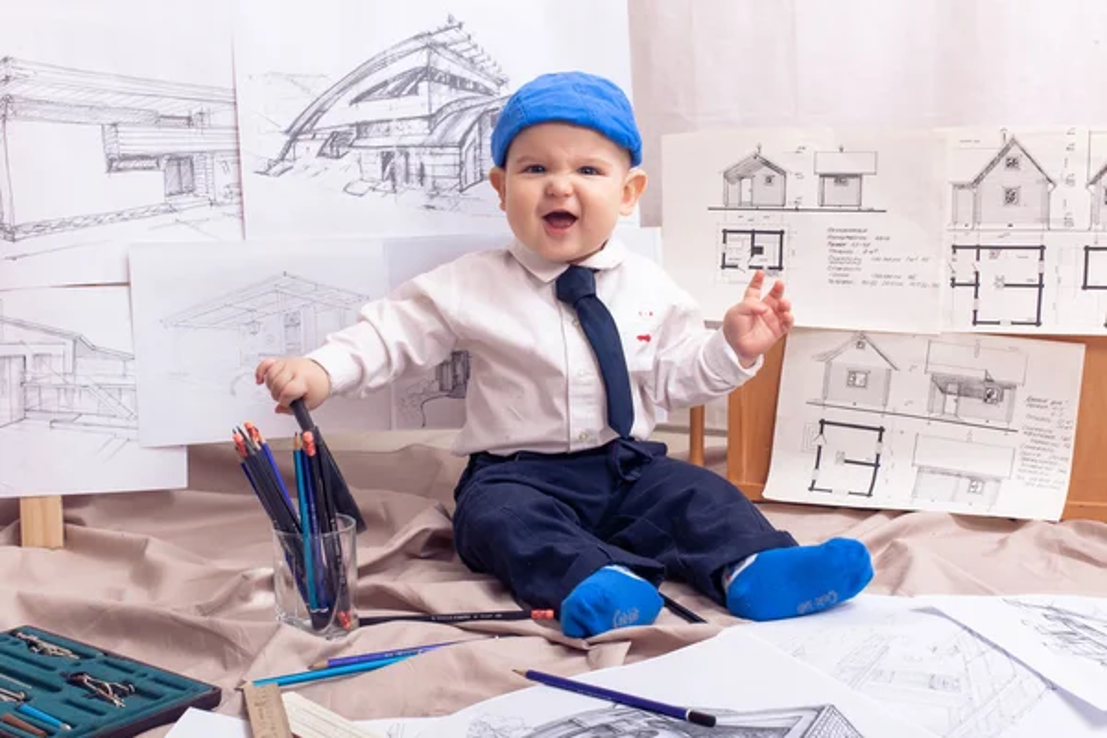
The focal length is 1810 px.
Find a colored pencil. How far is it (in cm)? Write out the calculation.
Location: (620, 698)
Edges: (513, 670), (714, 722)
Apparent span = sqrt((714 - 513)^2 + (722 - 670)^2) = 208 px
Actual span: about 16.4 cm
Depth = focal length * actual span / apparent span = 1810 * 16.4 / 208 = 142.7 cm
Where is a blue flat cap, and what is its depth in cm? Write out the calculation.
Location: (569, 109)
Edges: (500, 111), (633, 111)
Apparent span = 633 - 500 = 133 px
Actual span: about 13.4 cm
Depth = focal length * actual span / apparent span = 1810 * 13.4 / 133 = 182.4 cm
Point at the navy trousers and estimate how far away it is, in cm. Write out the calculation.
Location: (602, 521)
Edges: (454, 517), (794, 539)
Apparent span = sqrt((794 - 454)^2 + (539 - 517)^2) = 341 px
Actual span: about 33.8 cm
Depth = focal length * actual span / apparent span = 1810 * 33.8 / 341 = 179.4 cm
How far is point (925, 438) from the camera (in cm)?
203.5
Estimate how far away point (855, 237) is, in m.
2.044
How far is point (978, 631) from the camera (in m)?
1.605
